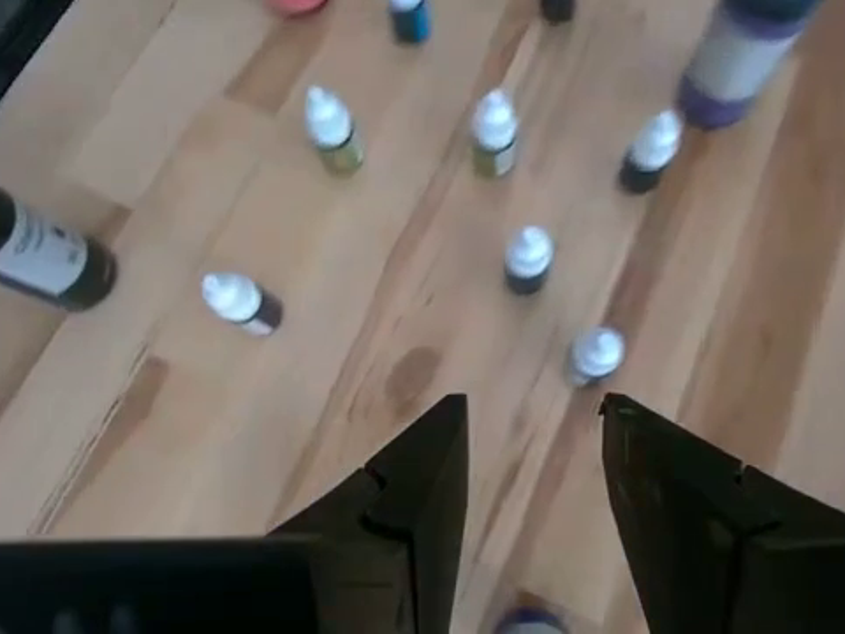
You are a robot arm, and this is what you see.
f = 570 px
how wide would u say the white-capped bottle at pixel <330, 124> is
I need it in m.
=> 0.019 m
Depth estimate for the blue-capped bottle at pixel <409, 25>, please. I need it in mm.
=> 273 mm
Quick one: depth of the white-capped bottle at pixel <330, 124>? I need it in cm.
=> 23.4 cm
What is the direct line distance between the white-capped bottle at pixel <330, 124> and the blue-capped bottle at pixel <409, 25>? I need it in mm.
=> 77 mm
